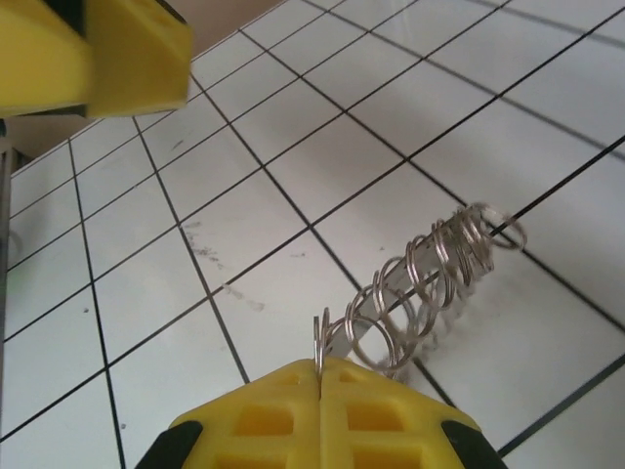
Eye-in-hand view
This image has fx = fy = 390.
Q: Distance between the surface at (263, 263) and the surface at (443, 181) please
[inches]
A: 6.2
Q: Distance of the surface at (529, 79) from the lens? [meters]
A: 0.333
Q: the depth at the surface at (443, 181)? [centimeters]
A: 30.3
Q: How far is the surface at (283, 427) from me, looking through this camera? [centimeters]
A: 7.1
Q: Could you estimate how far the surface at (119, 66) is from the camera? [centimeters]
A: 12.8
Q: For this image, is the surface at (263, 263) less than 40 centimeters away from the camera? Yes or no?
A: yes
